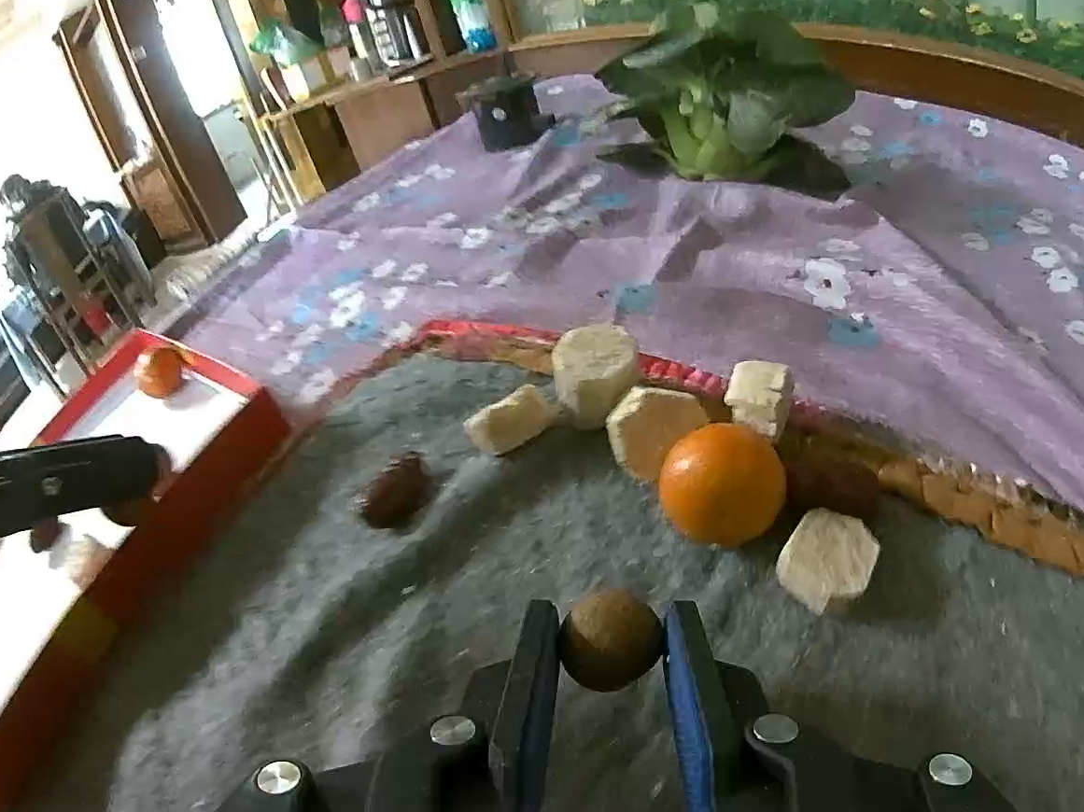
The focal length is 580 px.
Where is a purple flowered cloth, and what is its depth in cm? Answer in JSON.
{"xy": [945, 306], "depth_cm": 18.8}
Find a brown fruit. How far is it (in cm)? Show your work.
Pixel: (607, 635)
Opposite edges: (571, 676), (644, 603)
Size in the image = √((644 - 571)² + (676 - 603)²) = 103 px
Actual size ≈ 2.1 cm
Distance from the camera = focal length × actual size / size in the image = 580 × 2.1 / 103 = 11.8 cm
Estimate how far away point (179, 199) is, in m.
2.66
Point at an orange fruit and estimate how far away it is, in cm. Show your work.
Pixel: (722, 487)
Opposite edges: (666, 513), (777, 457)
Size in the image = √((777 - 666)² + (513 - 457)²) = 124 px
Actual size ≈ 3.3 cm
Distance from the camera = focal length × actual size / size in the image = 580 × 3.3 / 124 = 15.4 cm
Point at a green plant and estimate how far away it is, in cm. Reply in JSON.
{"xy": [716, 87], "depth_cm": 26.8}
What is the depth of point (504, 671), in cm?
9.6
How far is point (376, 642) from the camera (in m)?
0.16
